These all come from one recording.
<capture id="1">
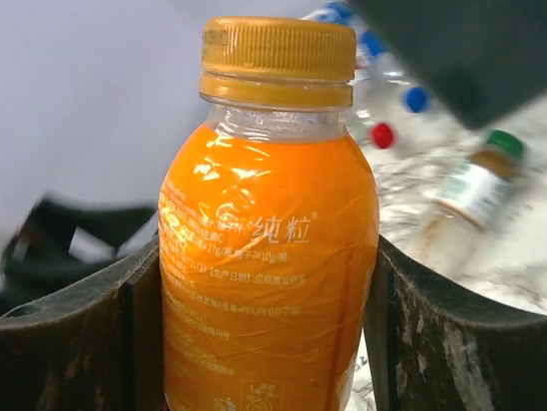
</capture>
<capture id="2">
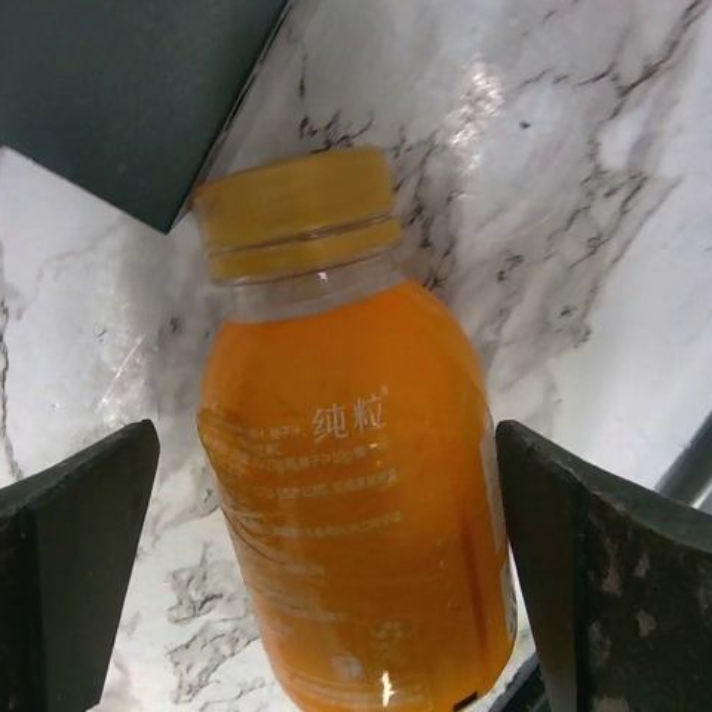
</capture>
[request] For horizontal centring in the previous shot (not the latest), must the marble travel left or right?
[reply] Left
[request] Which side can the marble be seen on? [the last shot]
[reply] Right
